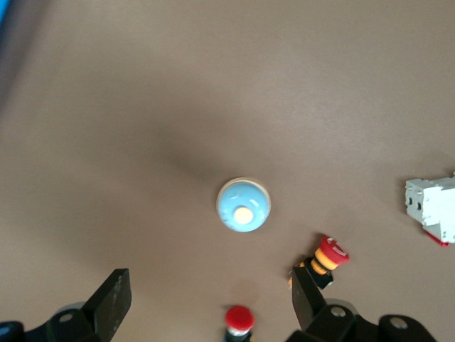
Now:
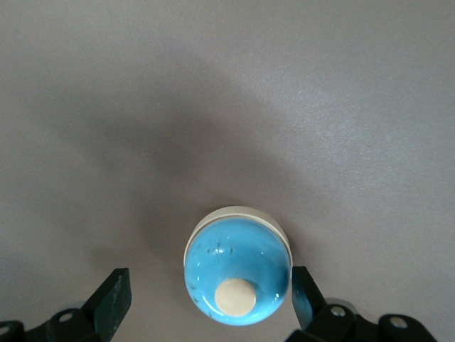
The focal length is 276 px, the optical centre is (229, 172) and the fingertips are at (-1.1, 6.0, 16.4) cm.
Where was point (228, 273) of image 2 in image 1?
[239, 205]
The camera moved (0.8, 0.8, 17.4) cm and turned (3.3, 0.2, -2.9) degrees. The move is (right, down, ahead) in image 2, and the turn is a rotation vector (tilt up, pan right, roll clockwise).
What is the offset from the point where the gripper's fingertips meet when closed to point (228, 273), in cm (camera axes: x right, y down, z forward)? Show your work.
Match in image 1: (239, 205)
Lens distortion: small
With the camera's turn undone = (239, 205) rotated by (-3.3, -0.2, 2.9) degrees = (236, 222)
Disparity in y = 222 - 273 = -51 px
Pixels from centre = 222 - 172 = 50 px
Depth = (focal length * move down - pixels from centre * move ahead) / disparity = (276 * 0.8 - 50 * 17.4) / (-51) = (220.8 - 870) / (-51) = -649.2 / (-51) = 12.7 cm
Right of the camera = (x - centre x) * depth / focal length = (228 - 229) * 12.7 / 276 = 0.0 cm
Down from the camera = (y - centre y) * depth / focal length = (273 - 172) * 12.7 / 276 = 4.6 cm
Offset = (right, down, depth) - fingertips = (0.0, 4.6, 12.7) - (-1.1, 6.0, 16.4) = (1.1, -1.4, -3.7) cm
Would the fingertips close on that exact spot? maybe
